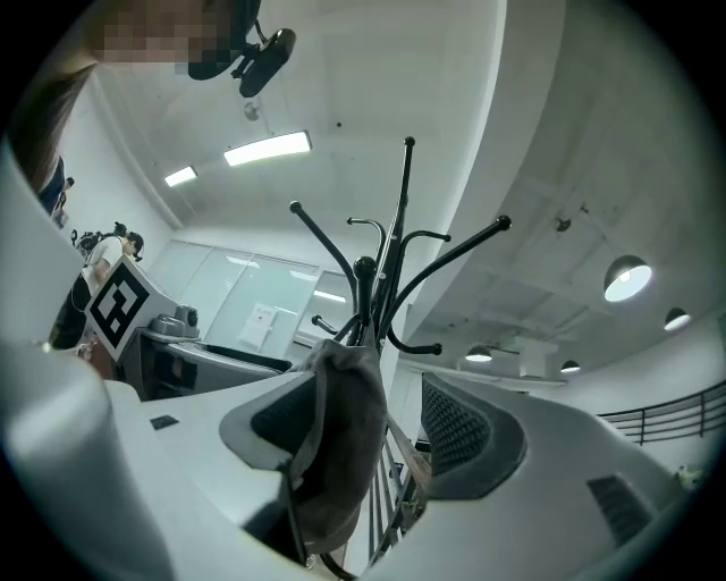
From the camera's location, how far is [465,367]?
3776 mm

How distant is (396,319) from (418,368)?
10.520ft

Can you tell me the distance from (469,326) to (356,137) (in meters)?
4.315

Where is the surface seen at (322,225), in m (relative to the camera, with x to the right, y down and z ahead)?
(-0.573, -0.963, 2.399)

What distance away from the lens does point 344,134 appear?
5.242 ft

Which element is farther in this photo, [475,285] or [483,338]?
[483,338]

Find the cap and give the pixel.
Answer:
[334,454]

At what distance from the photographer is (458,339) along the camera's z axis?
13.226 ft

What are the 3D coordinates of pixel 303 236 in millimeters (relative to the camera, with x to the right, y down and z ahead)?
(-843, -782, 2349)

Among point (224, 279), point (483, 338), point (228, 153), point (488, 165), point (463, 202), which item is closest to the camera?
point (488, 165)

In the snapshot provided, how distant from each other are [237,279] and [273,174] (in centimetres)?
169.7

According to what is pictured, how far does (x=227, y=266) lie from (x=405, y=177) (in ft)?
9.193

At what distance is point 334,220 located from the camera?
241.6 cm

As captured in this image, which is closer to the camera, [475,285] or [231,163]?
[231,163]

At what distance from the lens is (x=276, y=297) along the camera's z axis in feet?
6.185

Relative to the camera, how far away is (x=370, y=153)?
172.4 centimetres

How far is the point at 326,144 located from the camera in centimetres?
173.7

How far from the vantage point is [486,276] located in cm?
241.0
